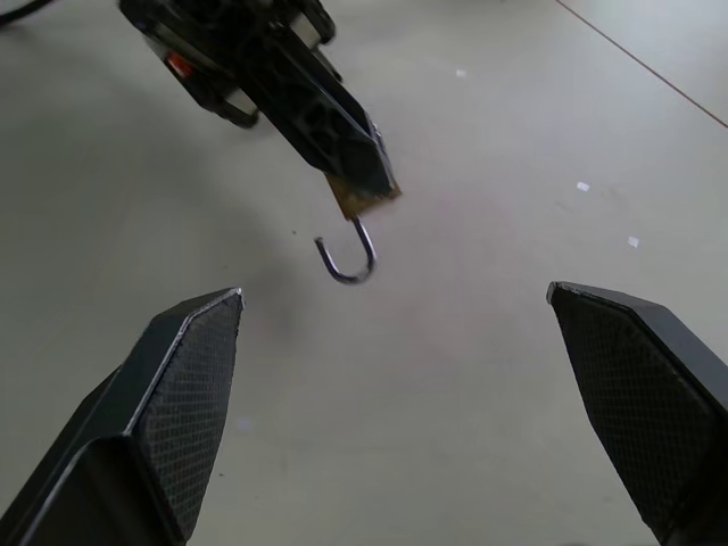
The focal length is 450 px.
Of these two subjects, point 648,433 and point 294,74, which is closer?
point 648,433

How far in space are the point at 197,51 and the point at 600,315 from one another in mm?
144

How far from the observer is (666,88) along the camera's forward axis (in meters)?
0.245

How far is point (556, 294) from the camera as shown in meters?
0.098

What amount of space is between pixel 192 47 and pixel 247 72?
21 millimetres

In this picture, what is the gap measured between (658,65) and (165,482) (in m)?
0.311

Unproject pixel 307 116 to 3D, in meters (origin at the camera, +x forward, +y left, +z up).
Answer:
(0.145, 0.016, 0.050)

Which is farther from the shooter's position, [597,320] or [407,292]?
[407,292]

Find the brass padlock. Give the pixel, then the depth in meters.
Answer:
(366, 200), 0.155 meters

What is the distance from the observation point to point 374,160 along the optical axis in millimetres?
146

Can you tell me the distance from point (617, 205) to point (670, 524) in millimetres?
173

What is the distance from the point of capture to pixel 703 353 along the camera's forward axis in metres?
0.065

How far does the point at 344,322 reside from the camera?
167 mm

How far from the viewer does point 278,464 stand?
5.21 inches

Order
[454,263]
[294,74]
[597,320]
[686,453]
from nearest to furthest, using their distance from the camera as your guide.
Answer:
[686,453], [597,320], [294,74], [454,263]

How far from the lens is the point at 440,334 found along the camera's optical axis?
0.168m

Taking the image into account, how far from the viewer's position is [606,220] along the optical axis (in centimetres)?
20.1

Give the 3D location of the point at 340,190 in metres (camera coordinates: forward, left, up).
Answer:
(0.156, 0.006, 0.028)
